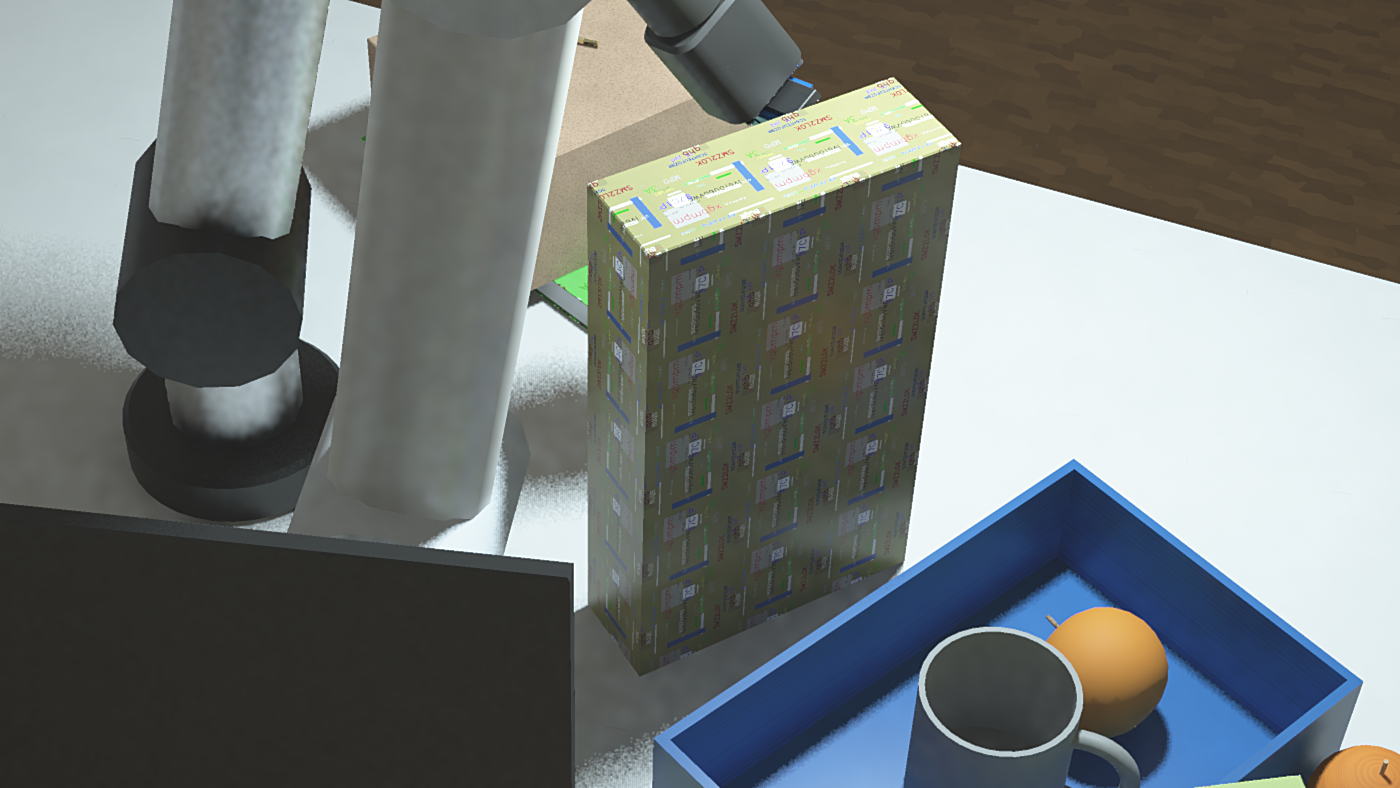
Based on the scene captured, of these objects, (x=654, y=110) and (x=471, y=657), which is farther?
(x=654, y=110)

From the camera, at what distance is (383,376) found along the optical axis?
1.067 metres

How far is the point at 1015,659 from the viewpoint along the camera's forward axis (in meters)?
1.268

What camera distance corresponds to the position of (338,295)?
1.542 meters

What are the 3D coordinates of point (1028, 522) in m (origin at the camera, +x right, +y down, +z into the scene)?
(0.179, 0.070, 1.351)

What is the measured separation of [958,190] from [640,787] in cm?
52.4

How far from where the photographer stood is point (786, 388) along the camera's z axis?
1.239m

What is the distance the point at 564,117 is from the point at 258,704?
719 millimetres

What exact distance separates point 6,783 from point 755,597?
1.803ft

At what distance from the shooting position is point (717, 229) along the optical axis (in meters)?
1.136

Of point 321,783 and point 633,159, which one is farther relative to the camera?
point 633,159

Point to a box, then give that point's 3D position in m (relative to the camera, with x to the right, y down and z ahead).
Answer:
[760, 367], at (0.030, -0.013, 1.217)

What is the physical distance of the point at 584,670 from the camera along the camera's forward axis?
1338mm

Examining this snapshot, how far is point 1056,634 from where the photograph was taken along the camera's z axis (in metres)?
1.290

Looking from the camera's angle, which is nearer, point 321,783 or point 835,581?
point 321,783

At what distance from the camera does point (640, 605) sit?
50.96 inches

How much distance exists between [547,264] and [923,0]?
144.3cm

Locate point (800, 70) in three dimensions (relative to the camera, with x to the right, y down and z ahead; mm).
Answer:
(112, -360, 2761)
